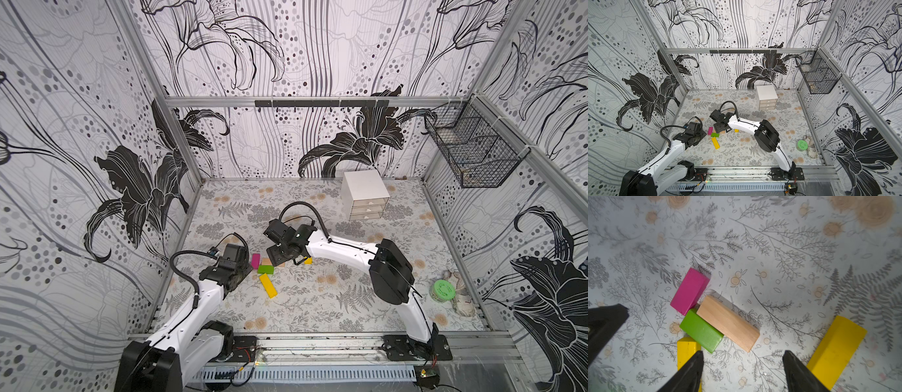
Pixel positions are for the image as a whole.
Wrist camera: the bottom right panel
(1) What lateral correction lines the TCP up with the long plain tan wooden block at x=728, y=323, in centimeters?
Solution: 2.2 cm to the left
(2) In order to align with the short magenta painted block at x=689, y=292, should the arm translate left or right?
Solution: left
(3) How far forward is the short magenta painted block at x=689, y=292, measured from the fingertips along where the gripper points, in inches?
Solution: ~3.1 in
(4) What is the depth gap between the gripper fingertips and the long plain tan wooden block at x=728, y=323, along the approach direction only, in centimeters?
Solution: ~5.7 cm
